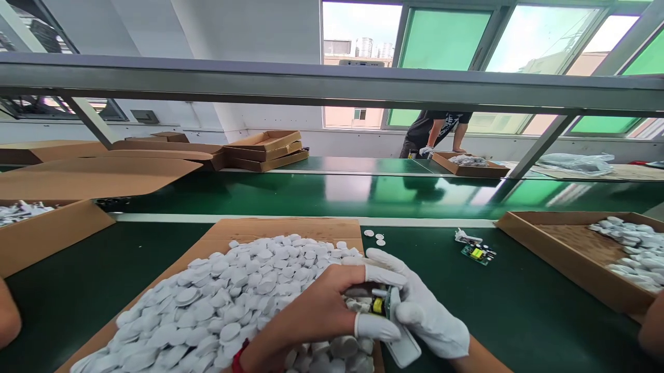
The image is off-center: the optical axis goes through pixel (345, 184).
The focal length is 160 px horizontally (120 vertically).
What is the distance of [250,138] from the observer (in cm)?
102.1

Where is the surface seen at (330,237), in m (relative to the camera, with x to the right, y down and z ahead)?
(-0.037, 0.177, 0.405)

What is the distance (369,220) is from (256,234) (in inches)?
11.75

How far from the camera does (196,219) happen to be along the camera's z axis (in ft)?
1.456

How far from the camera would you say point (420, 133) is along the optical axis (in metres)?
1.643

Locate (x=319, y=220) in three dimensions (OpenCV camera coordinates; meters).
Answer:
(-0.072, 0.135, 0.456)

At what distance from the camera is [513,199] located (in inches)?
145.95

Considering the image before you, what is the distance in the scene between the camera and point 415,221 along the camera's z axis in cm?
47.0

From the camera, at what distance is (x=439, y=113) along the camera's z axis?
4.431ft

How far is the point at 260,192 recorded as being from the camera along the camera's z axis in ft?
2.993

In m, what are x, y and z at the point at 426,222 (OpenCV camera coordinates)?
(0.234, 0.147, 0.468)

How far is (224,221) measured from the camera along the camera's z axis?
0.445m

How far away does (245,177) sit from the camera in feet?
2.928
